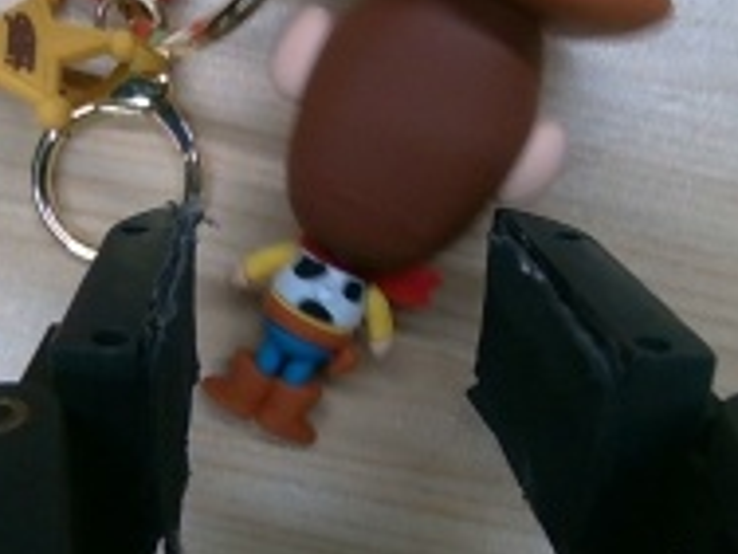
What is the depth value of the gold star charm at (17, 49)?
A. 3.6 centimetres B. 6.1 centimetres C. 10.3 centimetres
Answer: C
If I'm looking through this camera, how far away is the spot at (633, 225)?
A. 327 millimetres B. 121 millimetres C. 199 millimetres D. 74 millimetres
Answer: B
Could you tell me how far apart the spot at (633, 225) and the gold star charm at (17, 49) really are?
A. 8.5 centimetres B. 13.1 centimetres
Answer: A
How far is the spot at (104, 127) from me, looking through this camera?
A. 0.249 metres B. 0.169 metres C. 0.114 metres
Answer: C
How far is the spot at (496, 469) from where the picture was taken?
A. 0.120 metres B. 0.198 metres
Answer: A
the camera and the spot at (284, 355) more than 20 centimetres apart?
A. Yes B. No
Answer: B
